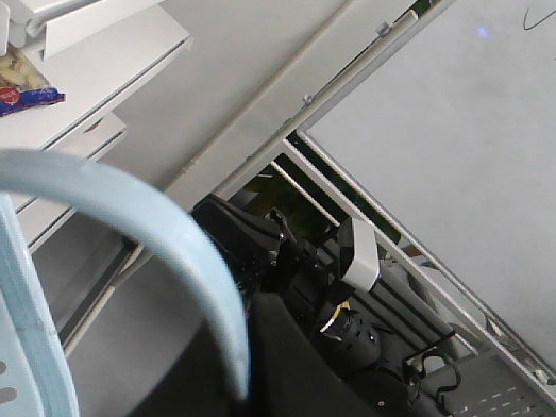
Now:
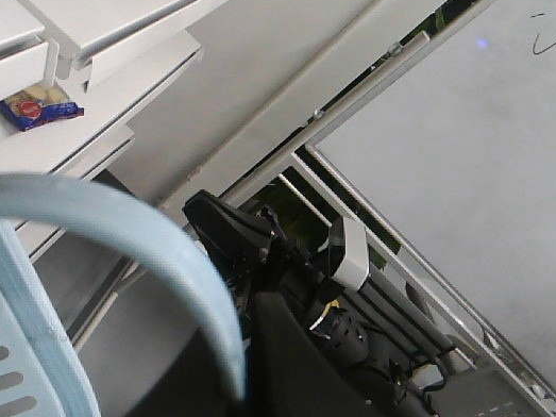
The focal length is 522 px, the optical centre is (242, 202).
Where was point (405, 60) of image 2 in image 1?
[394, 40]
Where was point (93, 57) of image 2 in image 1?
[47, 23]
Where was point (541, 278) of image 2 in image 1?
[540, 259]
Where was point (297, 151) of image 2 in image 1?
[288, 137]
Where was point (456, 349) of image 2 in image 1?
[457, 335]
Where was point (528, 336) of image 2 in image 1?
[529, 319]
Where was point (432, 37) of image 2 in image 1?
[420, 16]
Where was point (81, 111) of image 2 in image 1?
[62, 97]
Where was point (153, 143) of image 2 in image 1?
[147, 136]
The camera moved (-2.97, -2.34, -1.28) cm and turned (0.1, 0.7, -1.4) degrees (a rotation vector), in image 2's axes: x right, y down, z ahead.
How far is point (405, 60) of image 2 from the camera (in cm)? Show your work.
In image 1: (394, 40)
Lens distortion: small
Without the rotation = (394, 40) rotated by (-0.1, -0.7, 1.4) degrees = (391, 45)
Parallax in y = 45 - 60 = -15 px
Pixels from centre = 45 - 202 = -157 px
Depth = (focal length × move down - pixels from centre × move ahead) / parallax = (522 × (-2.34) - (-157) × (-1.28)) / (-15) = (-1221.48 - 200.96) / (-15) = -1422.44 / (-15) = 94.8 cm
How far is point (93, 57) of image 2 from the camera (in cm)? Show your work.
In image 1: (47, 23)
Lens distortion: small
Without the rotation = (47, 23) rotated by (-0.1, -0.7, 1.4) degrees = (44, 18)
Parallax in x = 44 - 93 = -49 px
Pixels from centre = 44 - 242 = -198 px
Depth = (focal length × move right - pixels from centre × move ahead) / parallax = (522 × (-2.97) - (-198) × (-1.28)) / (-49) = (-1550.34 - 253.44) / (-49) = -1803.78 / (-49) = 36.8 cm
